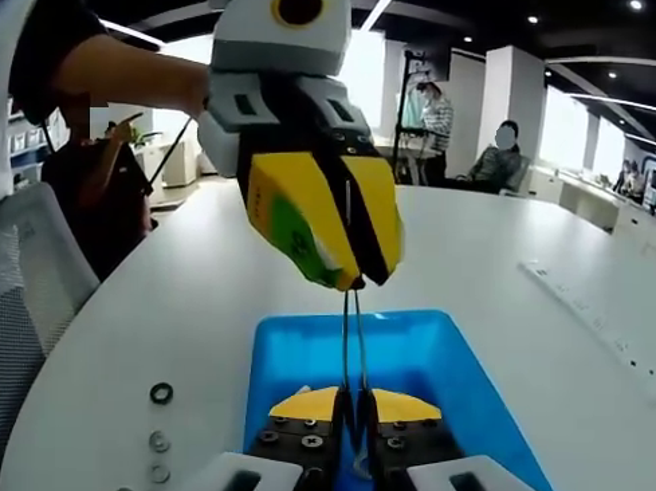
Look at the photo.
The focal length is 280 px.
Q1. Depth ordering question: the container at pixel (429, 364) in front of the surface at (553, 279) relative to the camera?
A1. yes

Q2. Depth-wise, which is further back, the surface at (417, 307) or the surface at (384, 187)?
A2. the surface at (417, 307)

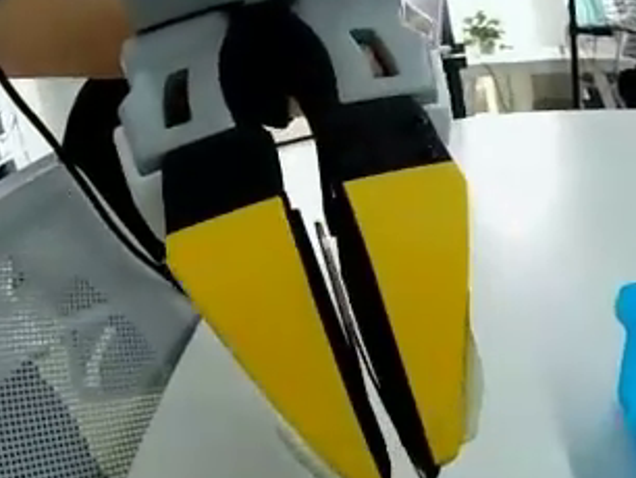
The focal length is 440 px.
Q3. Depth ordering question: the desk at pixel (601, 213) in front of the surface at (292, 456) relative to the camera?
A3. no

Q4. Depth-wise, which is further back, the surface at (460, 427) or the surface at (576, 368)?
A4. the surface at (576, 368)

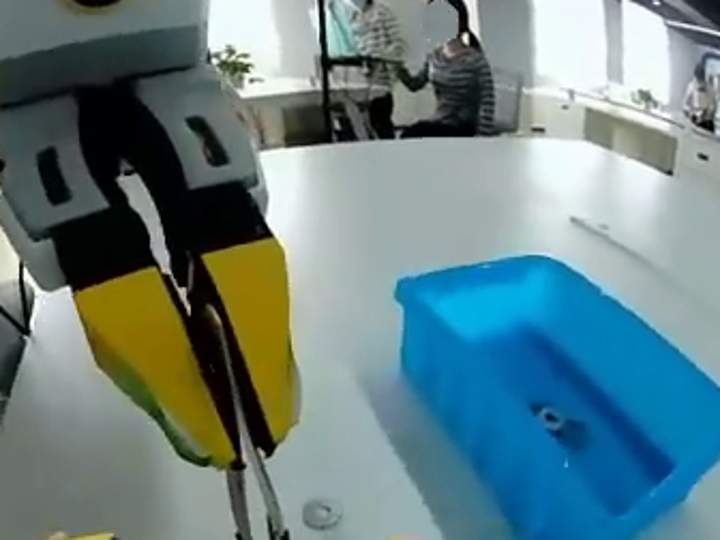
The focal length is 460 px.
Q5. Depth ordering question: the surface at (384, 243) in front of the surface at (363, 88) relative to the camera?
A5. yes

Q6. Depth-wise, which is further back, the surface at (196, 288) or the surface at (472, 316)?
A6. the surface at (472, 316)

